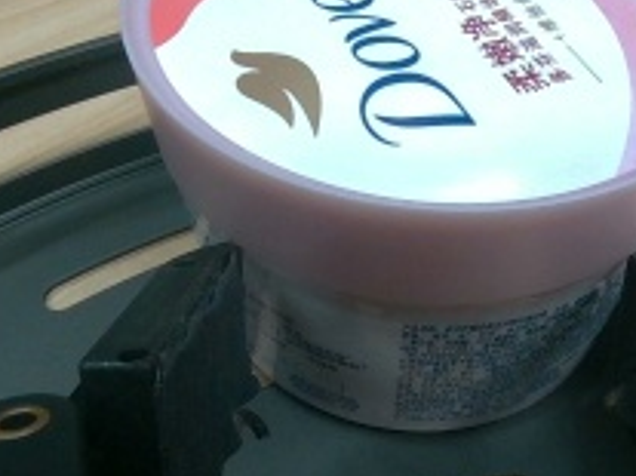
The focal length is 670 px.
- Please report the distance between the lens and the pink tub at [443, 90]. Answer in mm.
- It's 91 millimetres away.
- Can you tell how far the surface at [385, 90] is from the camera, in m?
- The camera is 0.091 metres from the surface at [385, 90].
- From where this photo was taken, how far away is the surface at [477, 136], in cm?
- I'd say 8.6 centimetres.
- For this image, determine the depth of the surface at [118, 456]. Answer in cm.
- Close to 6.9 centimetres.
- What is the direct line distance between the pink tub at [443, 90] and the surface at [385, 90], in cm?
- Looks like 0.8 centimetres.
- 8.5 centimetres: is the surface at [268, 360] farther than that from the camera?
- yes
